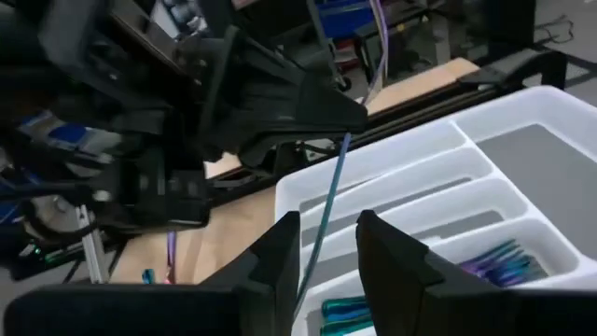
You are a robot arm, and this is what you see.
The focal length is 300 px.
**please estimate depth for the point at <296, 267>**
~8.5 cm

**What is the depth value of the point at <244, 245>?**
~45.9 cm

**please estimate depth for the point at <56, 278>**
~59.0 cm

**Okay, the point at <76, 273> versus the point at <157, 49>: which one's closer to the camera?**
The point at <157, 49>

